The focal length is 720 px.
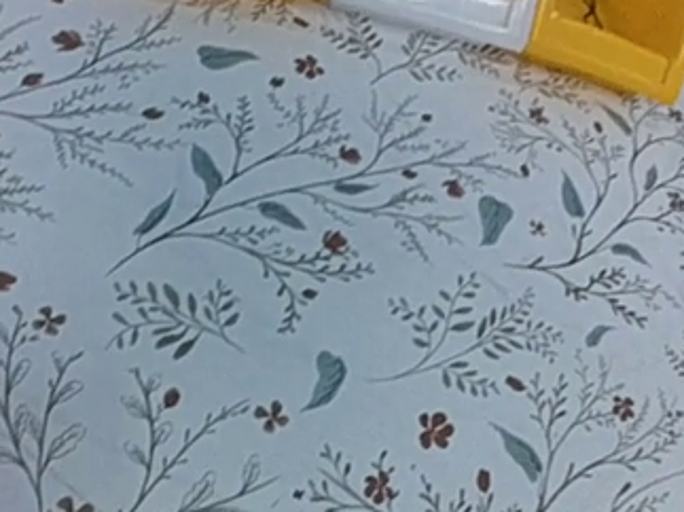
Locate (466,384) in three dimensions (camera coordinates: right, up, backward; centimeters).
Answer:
(5.4, -5.5, -30.5)

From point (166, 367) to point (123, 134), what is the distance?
115 millimetres

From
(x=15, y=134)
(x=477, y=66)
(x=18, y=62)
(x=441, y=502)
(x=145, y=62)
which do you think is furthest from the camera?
(x=477, y=66)

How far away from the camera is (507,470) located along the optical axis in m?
0.289

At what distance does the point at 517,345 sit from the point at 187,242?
155 millimetres

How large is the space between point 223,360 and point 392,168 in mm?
137

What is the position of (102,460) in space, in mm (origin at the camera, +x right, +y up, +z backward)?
(-84, -73, -239)

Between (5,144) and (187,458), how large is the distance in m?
0.159

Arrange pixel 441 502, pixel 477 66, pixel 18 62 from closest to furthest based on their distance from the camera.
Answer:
pixel 441 502 → pixel 18 62 → pixel 477 66

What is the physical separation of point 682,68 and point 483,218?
0.644 ft

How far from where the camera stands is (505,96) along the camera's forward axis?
0.419 meters

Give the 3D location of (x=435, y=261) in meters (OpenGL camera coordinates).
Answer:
(0.043, -0.002, -0.334)

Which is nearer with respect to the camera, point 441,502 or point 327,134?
point 441,502

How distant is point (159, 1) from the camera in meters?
0.370

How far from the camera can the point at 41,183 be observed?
289 millimetres

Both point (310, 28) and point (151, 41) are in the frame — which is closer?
point (151, 41)

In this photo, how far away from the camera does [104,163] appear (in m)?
0.304

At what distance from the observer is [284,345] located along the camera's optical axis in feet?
0.939

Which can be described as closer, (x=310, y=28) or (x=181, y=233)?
(x=181, y=233)

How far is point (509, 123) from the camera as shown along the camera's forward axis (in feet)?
1.331

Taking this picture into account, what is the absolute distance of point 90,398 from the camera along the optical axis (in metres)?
0.249

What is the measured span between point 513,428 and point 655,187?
0.209 meters

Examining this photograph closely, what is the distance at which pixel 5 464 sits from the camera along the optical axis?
0.226 meters
